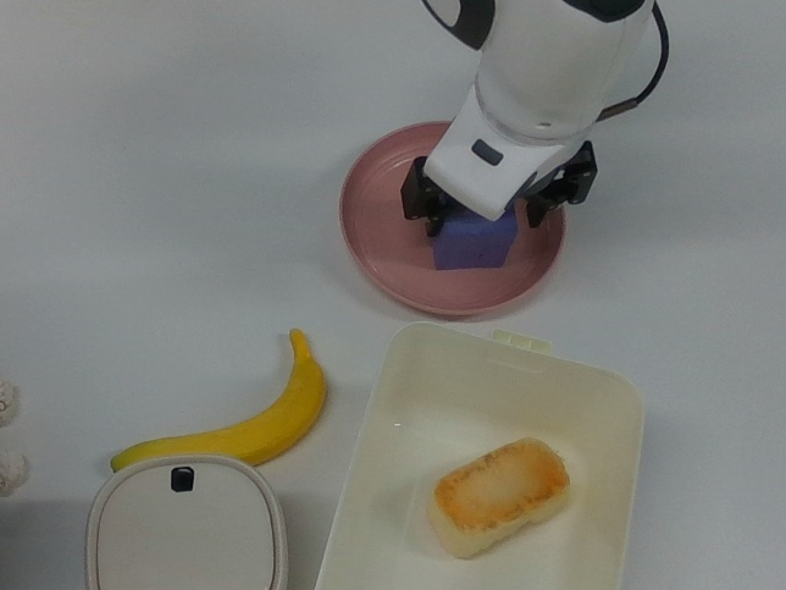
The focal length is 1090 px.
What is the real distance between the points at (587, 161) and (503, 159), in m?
0.146
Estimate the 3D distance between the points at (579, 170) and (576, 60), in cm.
21.9
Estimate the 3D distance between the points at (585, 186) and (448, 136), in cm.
18.0
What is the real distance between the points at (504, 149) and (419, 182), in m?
0.126
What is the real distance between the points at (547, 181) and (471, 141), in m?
0.101
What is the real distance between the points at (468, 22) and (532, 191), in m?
0.169
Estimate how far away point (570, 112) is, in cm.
70.1
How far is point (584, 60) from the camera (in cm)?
64.0
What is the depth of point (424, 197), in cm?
86.0
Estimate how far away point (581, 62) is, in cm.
64.1
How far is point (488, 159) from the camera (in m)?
0.737
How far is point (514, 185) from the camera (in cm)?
73.4
